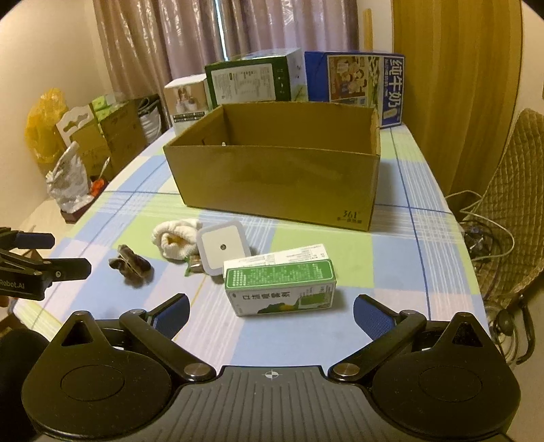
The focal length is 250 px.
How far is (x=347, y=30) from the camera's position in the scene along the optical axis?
1043 mm

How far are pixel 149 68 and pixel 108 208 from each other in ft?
4.736

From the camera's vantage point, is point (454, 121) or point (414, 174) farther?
point (454, 121)

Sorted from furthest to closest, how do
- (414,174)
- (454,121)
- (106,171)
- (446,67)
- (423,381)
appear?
(106,171) → (454,121) → (446,67) → (414,174) → (423,381)

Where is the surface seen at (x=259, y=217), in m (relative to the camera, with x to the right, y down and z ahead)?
(-0.019, -0.028, 0.419)

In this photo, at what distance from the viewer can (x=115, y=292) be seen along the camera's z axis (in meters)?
0.330

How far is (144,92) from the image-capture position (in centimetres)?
151.4

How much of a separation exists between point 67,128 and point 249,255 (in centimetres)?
153.9

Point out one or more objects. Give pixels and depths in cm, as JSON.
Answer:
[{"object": "open cardboard box", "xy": [275, 177], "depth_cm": 34.9}, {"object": "green carton", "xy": [281, 284], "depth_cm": 25.3}]

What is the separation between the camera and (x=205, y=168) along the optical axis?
1.245ft

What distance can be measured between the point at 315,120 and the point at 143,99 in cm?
147.9

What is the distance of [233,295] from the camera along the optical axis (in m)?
0.260

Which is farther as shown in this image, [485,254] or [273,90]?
[485,254]

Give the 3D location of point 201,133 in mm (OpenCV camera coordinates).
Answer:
(-136, -198, 460)

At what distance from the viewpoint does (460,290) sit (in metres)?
0.267

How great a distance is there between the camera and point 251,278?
26.0cm

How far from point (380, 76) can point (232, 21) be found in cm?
114.0

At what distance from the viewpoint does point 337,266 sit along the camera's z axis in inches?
12.97
